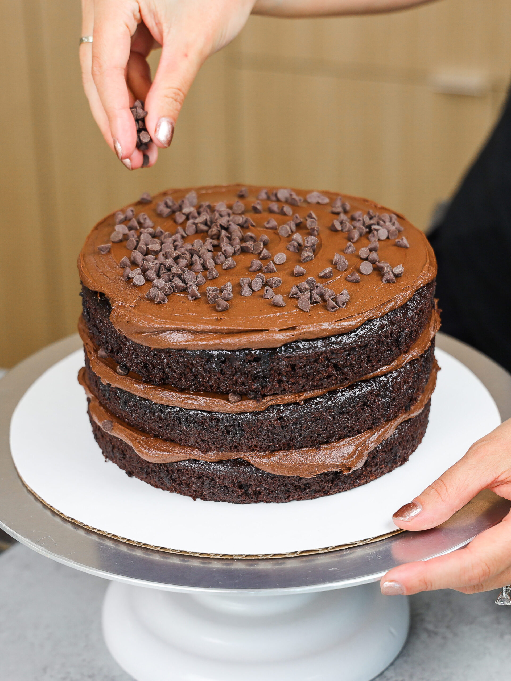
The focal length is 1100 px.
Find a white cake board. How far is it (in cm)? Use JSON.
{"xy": [221, 523], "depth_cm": 54.6}
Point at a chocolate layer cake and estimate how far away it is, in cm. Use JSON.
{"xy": [258, 340], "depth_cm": 52.3}
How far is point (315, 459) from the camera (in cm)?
55.6
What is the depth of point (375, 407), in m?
0.565
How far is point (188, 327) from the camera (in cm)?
52.8
